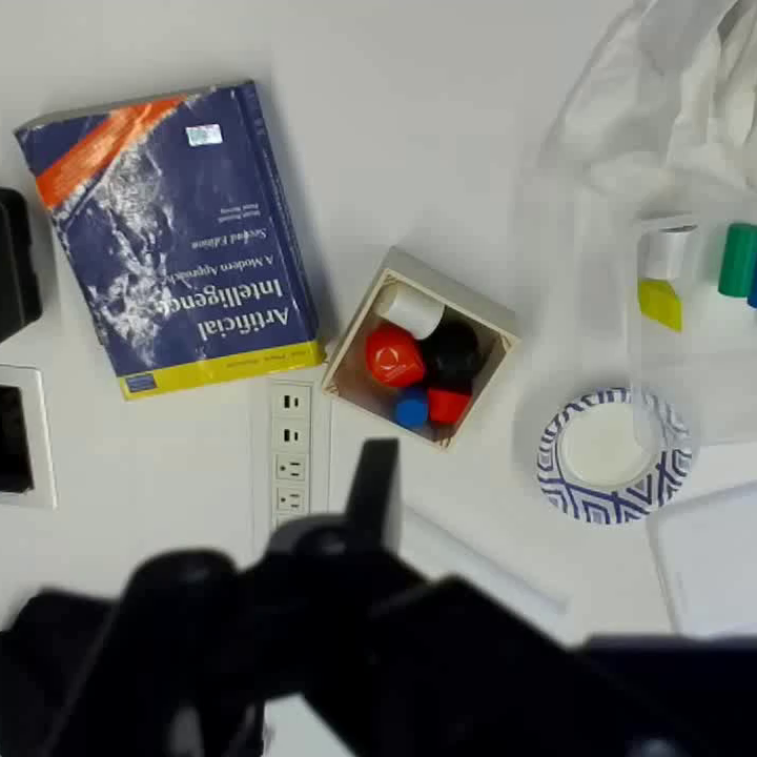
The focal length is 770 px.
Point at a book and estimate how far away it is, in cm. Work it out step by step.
Position in the image: (204, 210)
Endpoints: (134, 101), (209, 384)
Apparent size = √((209 - 134)² + (384 - 101)²) = 293 px
Real size ≈ 24.5 cm
Depth = focal length · real size / apparent size = 770 · 24.5 / 293 = 64.4 cm
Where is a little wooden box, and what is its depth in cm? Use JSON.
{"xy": [456, 297], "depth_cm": 69.0}
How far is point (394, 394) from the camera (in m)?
0.73
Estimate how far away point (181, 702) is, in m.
0.08
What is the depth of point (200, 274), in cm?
66.2
